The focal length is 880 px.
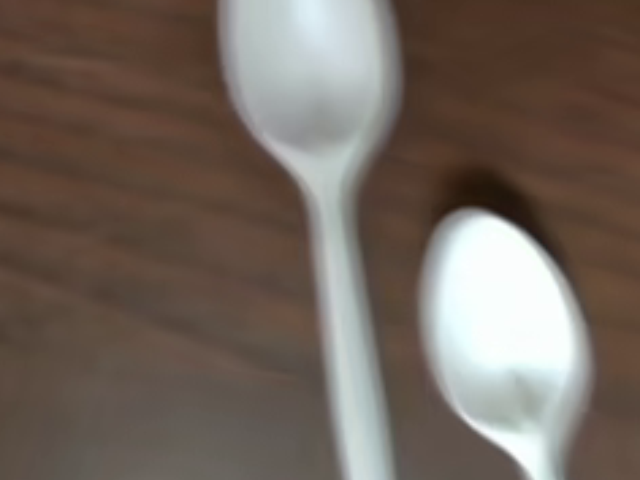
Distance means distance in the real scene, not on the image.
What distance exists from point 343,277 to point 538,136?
62 millimetres

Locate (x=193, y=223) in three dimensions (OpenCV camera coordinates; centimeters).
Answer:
(-3.0, -0.4, 22.9)

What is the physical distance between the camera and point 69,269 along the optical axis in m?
0.231

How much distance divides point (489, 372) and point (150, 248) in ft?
0.296

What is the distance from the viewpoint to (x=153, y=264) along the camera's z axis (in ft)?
0.755

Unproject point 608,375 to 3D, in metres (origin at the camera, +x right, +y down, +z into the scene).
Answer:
(0.078, 0.036, 0.227)

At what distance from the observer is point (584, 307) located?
0.743 ft

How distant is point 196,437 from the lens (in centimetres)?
23.1

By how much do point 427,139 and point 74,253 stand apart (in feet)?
0.300

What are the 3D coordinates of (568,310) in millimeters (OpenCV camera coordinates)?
(63, 17, 216)

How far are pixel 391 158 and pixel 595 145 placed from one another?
0.053m

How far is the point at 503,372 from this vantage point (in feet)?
0.725

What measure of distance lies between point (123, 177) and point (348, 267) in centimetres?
5.8

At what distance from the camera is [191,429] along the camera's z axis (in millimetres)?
231

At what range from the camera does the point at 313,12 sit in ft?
0.724

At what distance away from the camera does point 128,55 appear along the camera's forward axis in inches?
8.98

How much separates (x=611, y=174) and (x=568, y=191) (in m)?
0.012

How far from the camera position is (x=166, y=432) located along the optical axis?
0.760 ft
